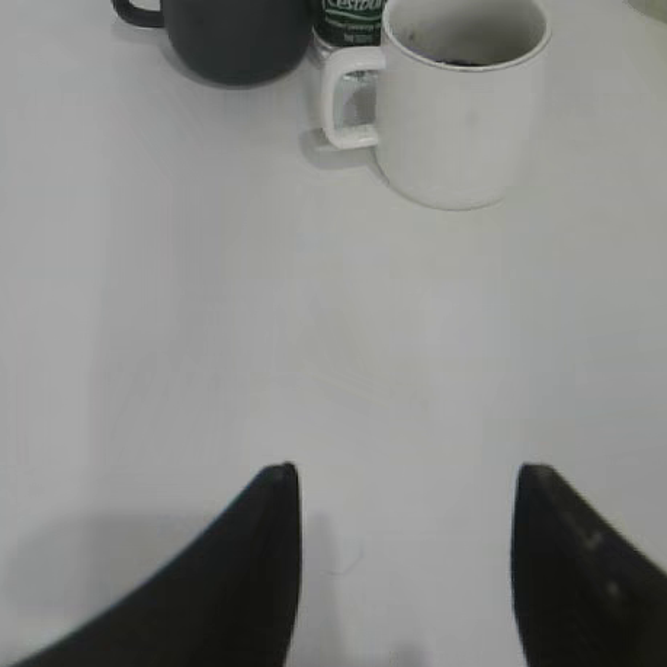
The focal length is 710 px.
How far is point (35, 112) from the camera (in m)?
0.428
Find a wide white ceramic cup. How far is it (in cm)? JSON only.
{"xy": [433, 69], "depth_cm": 32.5}
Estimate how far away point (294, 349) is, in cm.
33.2
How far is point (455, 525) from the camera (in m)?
0.285
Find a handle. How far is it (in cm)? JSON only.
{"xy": [346, 61], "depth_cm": 34.4}
